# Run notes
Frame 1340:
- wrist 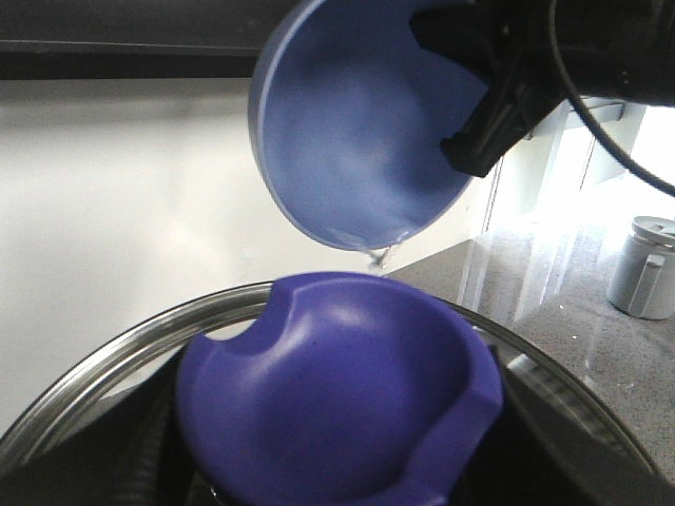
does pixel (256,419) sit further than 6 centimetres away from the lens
Yes
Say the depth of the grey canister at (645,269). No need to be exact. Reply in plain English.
The grey canister at (645,269) sits about 70 centimetres away.
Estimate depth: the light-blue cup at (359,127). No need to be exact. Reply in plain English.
I'd say 32 centimetres.
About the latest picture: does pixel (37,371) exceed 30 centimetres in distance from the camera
Yes
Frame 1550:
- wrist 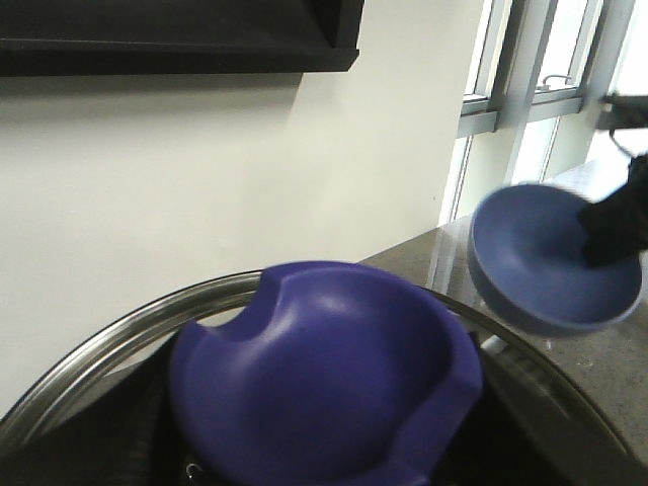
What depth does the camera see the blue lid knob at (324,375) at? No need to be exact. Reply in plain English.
It's about 9 centimetres away.
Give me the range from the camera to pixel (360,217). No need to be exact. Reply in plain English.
74 centimetres, roughly.
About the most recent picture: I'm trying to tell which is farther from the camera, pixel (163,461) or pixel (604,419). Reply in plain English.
pixel (604,419)
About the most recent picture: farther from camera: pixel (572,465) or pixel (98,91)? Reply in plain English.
Pixel (98,91) sits farther back.
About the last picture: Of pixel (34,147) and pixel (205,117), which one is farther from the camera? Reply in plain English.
pixel (205,117)
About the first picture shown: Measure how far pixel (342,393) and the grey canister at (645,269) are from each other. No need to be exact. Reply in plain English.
roughly 74 centimetres
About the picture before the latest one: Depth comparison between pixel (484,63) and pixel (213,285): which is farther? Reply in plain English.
Pixel (213,285) is further.
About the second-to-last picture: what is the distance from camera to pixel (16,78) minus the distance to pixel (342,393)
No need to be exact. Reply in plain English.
Pixel (16,78) is farther by 22 centimetres.
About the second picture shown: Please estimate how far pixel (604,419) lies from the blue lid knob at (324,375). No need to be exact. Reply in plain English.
roughly 12 centimetres
